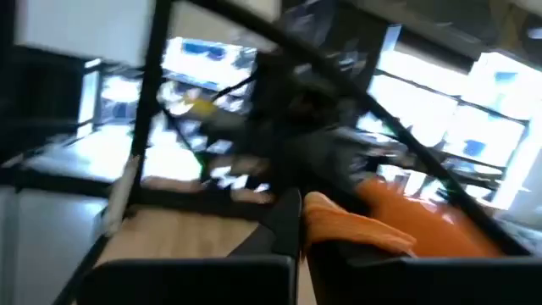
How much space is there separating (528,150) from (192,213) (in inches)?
142.55

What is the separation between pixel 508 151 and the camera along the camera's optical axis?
9.427 feet

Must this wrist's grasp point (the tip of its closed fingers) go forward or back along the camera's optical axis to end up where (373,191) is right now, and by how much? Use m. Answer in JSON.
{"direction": "forward", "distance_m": 0.072}

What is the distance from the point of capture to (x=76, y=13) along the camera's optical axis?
0.606 meters

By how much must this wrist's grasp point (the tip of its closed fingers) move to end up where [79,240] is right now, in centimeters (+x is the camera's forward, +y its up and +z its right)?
(33.1, -12.1, -33.0)

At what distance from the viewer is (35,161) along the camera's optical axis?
0.544 m

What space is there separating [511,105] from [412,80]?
108.0 centimetres

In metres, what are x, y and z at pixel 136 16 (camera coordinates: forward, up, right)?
(0.619, 0.313, -0.317)

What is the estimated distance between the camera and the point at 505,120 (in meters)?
2.797

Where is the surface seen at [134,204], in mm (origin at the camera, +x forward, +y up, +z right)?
(564, -105, -293)

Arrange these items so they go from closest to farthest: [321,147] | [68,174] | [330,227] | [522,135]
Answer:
[330,227]
[321,147]
[68,174]
[522,135]

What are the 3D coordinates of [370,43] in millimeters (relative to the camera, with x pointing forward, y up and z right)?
(2245, 908, 779)

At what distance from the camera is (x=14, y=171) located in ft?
1.713

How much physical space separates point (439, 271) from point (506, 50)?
3528 mm

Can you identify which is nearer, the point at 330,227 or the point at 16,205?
the point at 330,227

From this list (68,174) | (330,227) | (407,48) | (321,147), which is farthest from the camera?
(407,48)

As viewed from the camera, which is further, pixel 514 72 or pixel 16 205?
pixel 514 72

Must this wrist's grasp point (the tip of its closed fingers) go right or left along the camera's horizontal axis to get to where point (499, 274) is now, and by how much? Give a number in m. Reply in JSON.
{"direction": "right", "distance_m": 0.018}

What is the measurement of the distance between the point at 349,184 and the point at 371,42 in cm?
238.3

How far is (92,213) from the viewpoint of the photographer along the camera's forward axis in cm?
51.4

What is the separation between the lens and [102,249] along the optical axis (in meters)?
0.433

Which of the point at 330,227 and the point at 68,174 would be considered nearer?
the point at 330,227

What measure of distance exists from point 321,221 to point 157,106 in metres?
0.552

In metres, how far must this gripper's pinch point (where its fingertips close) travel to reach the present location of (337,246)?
0.046

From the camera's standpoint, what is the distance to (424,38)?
253.2 cm

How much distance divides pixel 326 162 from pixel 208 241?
0.399 m

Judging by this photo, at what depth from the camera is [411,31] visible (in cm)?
250.0
